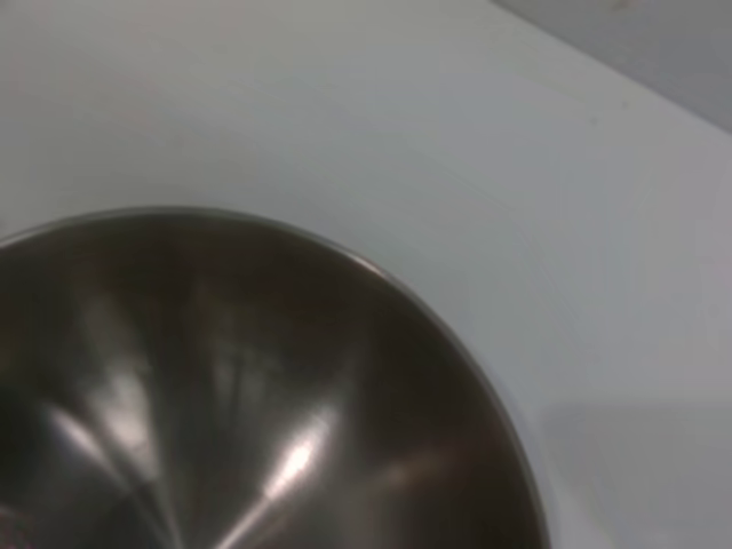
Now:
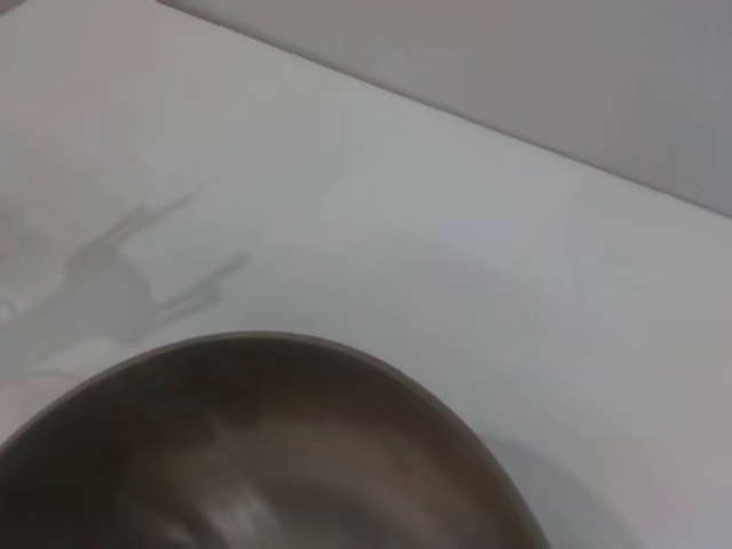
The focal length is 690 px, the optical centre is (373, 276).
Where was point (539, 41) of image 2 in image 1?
out of view
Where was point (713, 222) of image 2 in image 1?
[506, 23]
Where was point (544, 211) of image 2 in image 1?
out of view
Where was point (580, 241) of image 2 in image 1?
[384, 29]
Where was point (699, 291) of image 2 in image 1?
[485, 87]
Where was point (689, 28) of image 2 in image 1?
out of view
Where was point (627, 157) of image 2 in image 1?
out of view
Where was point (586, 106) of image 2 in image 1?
out of view
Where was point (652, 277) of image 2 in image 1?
[446, 71]
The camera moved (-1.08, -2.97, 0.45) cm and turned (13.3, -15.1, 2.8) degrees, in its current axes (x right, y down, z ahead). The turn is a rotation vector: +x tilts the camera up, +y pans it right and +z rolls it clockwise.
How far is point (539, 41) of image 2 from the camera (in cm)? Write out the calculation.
Same point in image 1: out of view, so can't triangulate
Depth by eye ≈ 39.2 cm
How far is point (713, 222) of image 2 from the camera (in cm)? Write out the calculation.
Same point in image 1: (506, 23)
Lens distortion: small
Without the rotation = (506, 23) rotated by (-13.3, 15.1, -2.8) degrees = (686, 170)
Shift in y = 170 - 222 = -52 px
Pixels from centre = 170 - 276 = -106 px
Depth = (focal length * move down - pixels from centre * move ahead) / shift = (690 * (-2.97) - (-106) * 0.45) / (-52) = (-2049.3 - (-47.7)) / (-52) = -2001.6 / (-52) = 38.5 cm
